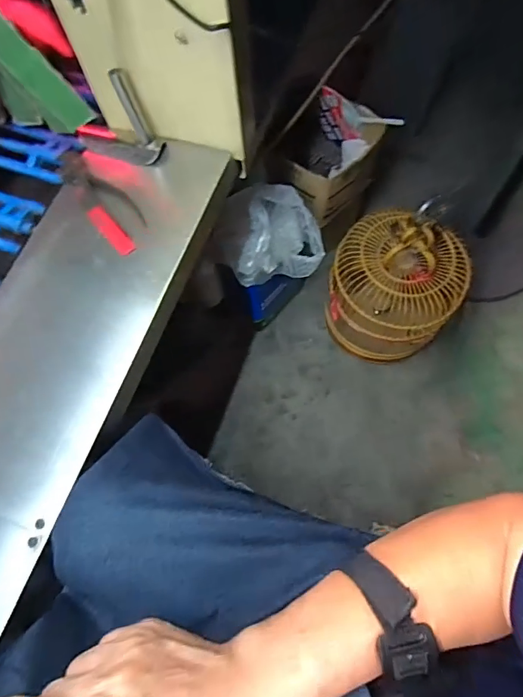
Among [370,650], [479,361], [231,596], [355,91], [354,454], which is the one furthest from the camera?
[355,91]

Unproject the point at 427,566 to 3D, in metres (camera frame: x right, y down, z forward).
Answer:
(0.106, 0.139, 0.270)

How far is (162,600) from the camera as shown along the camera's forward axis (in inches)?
15.91

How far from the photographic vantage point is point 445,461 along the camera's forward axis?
1172mm

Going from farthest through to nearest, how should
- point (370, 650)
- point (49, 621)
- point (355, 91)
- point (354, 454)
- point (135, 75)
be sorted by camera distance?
point (355, 91) → point (354, 454) → point (135, 75) → point (49, 621) → point (370, 650)

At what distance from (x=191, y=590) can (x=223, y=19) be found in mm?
601

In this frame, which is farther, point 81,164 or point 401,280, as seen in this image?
point 401,280

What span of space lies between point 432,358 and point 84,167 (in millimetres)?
1148

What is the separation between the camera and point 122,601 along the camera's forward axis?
0.406 m

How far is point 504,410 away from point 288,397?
26.27 inches

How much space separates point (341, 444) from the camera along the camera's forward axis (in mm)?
1203

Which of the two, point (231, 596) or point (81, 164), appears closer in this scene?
point (231, 596)

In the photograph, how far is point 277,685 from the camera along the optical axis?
237 mm

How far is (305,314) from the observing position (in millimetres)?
1316

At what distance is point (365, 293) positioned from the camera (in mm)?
1008

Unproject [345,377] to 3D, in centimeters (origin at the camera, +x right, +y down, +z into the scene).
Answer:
(24.7, 8.6, 124.0)

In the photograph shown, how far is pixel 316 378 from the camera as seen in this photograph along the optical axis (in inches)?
49.79

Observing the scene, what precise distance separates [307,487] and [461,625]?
94.5cm

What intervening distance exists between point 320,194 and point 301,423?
0.634 meters

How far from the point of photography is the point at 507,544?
0.857 feet

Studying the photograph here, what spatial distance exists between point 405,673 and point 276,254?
84.0 centimetres

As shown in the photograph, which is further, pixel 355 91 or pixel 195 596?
pixel 355 91

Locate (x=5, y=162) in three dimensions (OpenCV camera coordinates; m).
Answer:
(-0.445, -0.323, 0.736)
